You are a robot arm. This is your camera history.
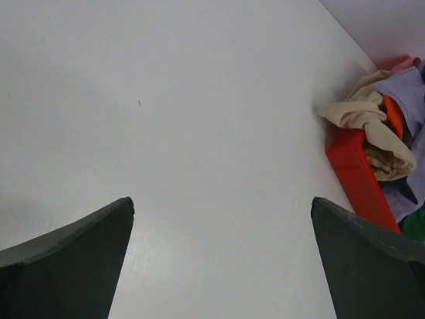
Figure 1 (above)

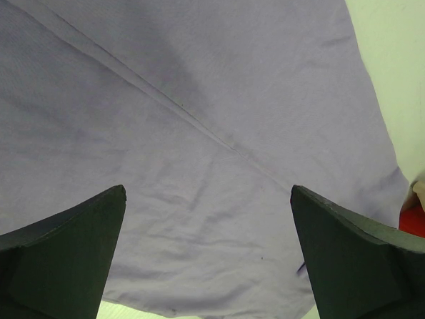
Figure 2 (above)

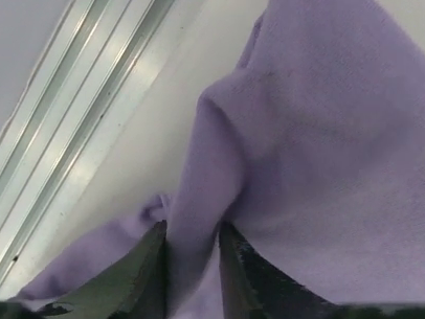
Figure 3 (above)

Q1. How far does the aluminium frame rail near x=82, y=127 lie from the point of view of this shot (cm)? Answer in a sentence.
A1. The depth is 19.4 cm.

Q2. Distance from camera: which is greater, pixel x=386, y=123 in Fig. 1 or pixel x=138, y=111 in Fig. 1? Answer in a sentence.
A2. That's pixel x=386, y=123 in Fig. 1.

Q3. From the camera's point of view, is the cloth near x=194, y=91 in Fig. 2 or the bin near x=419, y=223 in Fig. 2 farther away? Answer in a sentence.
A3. That would be the bin.

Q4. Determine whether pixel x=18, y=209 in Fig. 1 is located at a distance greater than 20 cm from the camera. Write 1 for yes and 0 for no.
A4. 1

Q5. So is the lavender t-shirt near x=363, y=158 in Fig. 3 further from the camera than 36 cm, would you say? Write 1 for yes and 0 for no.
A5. 0

